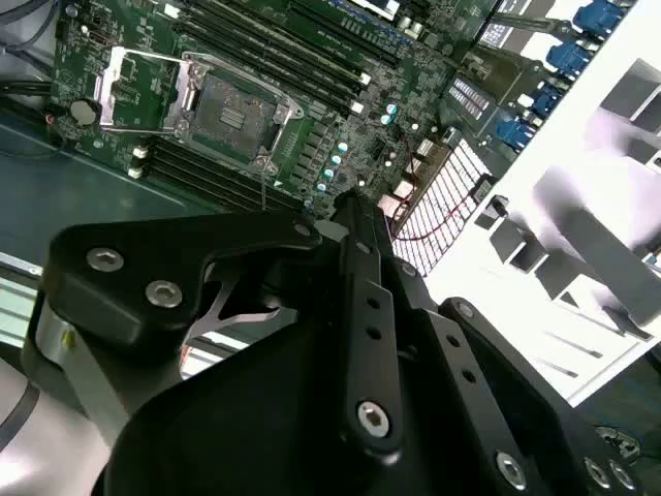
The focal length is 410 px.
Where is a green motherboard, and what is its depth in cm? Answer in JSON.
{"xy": [234, 103], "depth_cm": 33.0}
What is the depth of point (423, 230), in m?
0.289
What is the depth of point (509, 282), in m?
0.439
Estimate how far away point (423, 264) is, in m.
0.253
